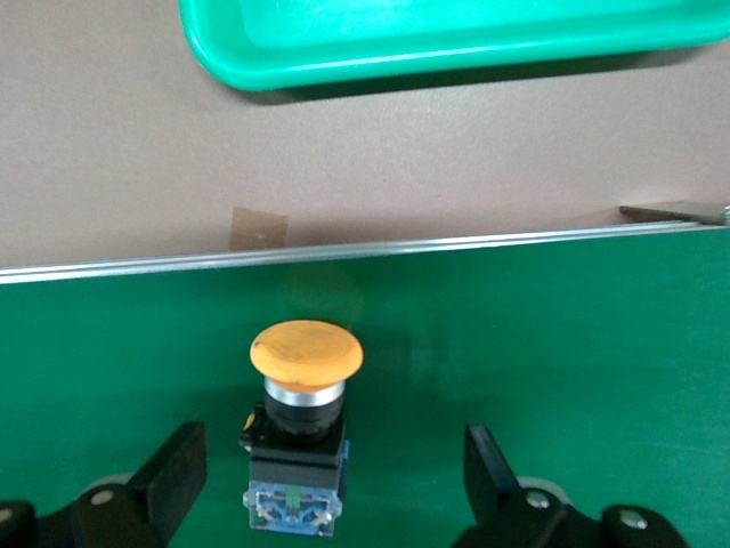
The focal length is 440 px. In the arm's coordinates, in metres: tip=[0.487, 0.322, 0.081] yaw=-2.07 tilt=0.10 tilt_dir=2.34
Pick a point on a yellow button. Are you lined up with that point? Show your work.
Yellow button: at (305, 354)
Spot straight below the gripper: (338, 436)
Offset right in the picture: about -0.011 m
Offset up in the picture: about 0.035 m
Picture right, in the arm's axes = (cos(yaw), sin(yaw)) = (cos(-2.07), sin(-2.07)) = (-0.479, -0.878)
Picture up, in the arm's axes = (-sin(yaw), cos(yaw)) = (0.878, -0.479)
Move = offset right * picture right + offset up * picture up = -0.011 * (-0.479, -0.878) + 0.035 * (0.878, -0.479) = (0.036, -0.007) m
Goal = tip + move = (0.487, 0.322) + (0.036, -0.007) = (0.523, 0.315) m
Length of the move = sqrt(0.036^2 + (-0.007)^2) = 0.037 m
Lined up (within 0.02 m)? 0.037 >= 0.02, so no
